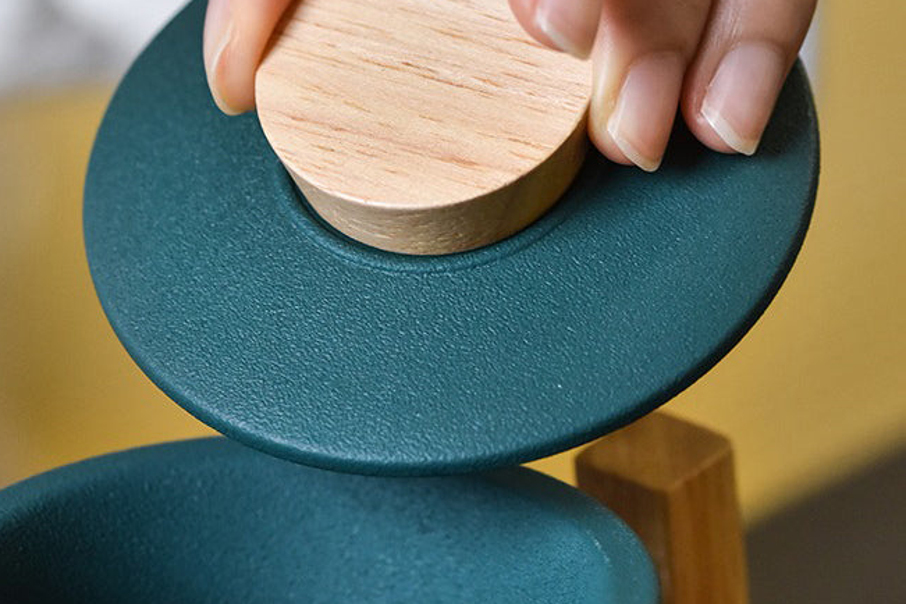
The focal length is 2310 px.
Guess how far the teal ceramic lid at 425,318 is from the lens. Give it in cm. 28 cm.
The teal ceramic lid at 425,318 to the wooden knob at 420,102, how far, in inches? 1 in
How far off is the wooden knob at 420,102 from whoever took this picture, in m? Somewhere near 0.28 m.
